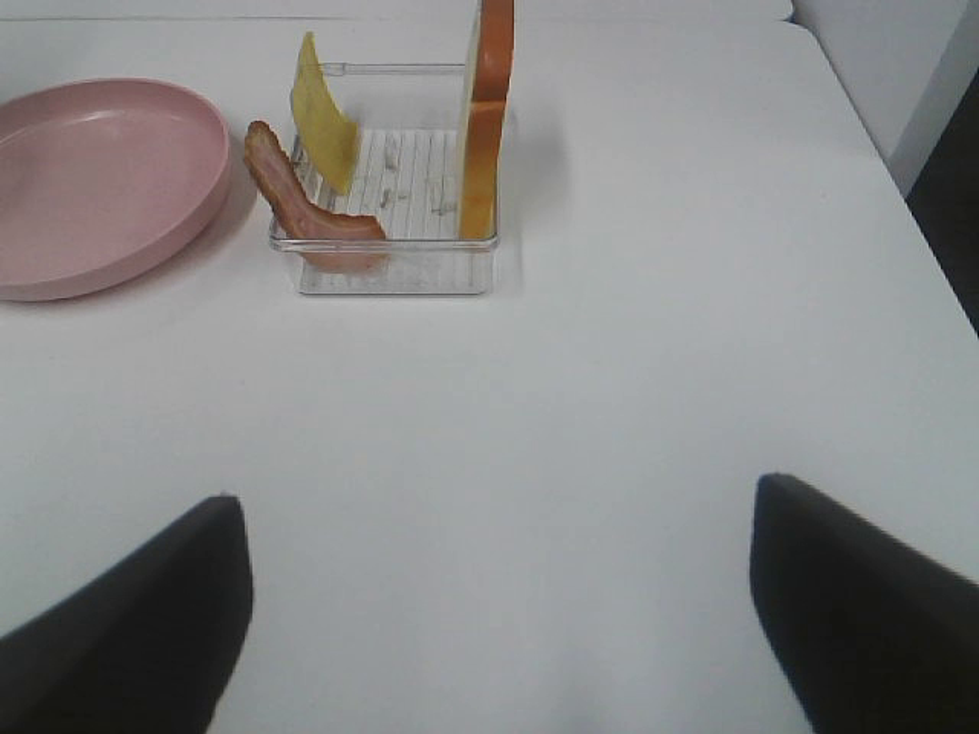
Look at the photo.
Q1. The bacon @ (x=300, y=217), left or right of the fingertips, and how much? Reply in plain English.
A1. The off-center distance of the bacon @ (x=300, y=217) from the gripper centerline is 10.5 cm left.

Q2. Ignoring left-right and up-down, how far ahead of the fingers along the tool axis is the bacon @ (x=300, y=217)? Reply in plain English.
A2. The gripper's remaining advance to be level with the bacon @ (x=300, y=217) is 34.9 cm.

